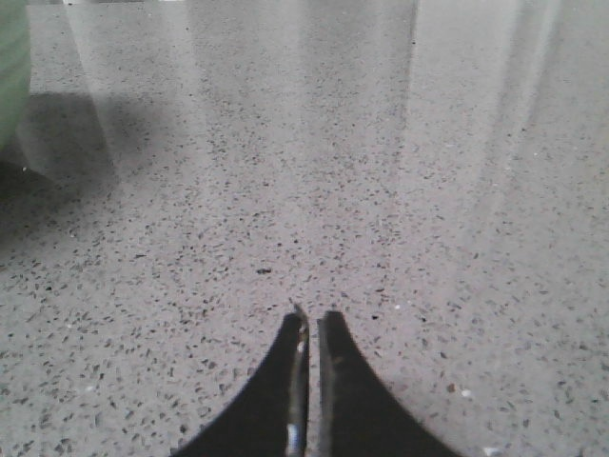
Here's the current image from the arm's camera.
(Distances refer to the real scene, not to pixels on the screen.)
Q: Any idea how far the spot at pixel x=104, y=346 is from the spot at pixel x=49, y=279?
A: approx. 5 cm
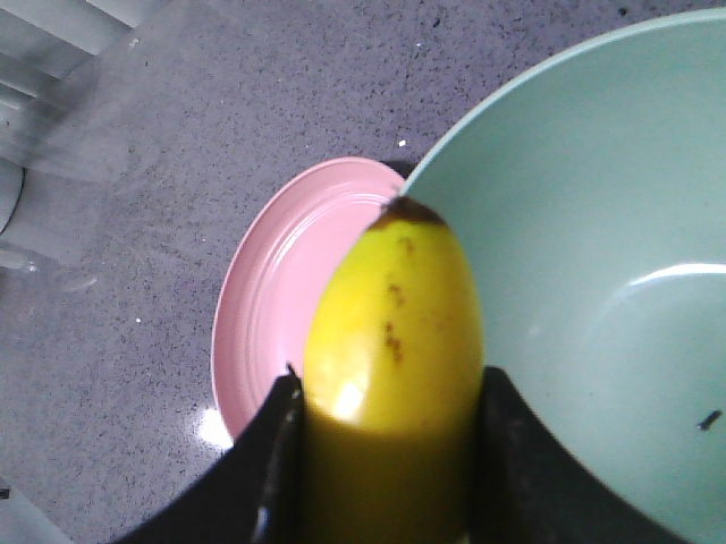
Q: Any idea how far the spot at pixel x=380, y=333 is from the spot at pixel x=9, y=292?
A: approx. 97 cm
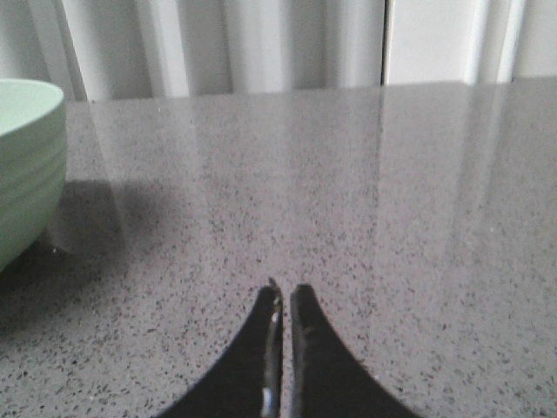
Q: Any idea how far the spot at pixel x=135, y=380 is from the spot at pixel x=51, y=203?
A: approx. 12 cm
